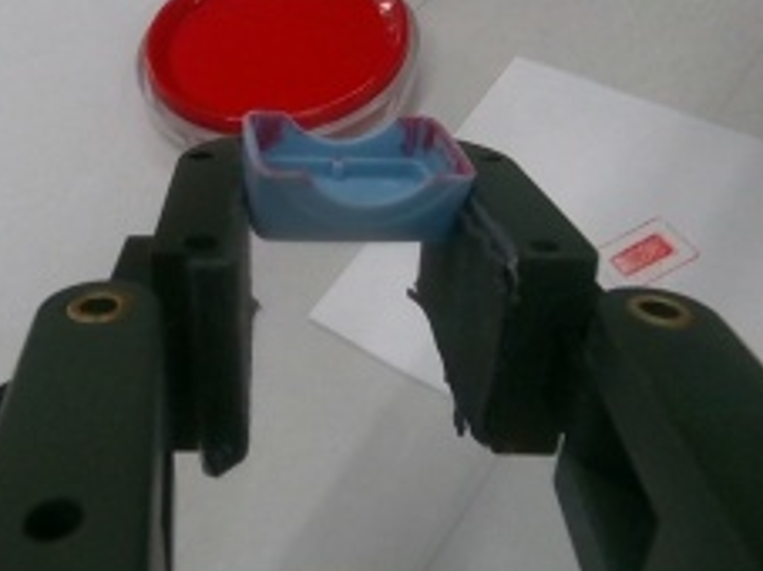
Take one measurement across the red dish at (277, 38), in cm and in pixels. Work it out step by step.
Actual span ~ 7.8 cm
Edges: (138, 54), (416, 36)
Span in the image = sqrt((416 - 138)**2 + (54 - 36)**2) = 279 px
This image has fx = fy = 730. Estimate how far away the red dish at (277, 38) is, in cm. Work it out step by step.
Distance from the camera = focal length * actual span / span in the image = 730 * 7.8 / 279 = 20.4 cm
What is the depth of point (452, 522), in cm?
14.0
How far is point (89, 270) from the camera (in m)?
0.184
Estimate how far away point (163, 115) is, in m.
0.199
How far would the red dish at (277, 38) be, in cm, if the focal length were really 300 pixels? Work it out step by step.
Distance from the camera = focal length * actual span / span in the image = 300 * 7.8 / 279 = 8.4 cm
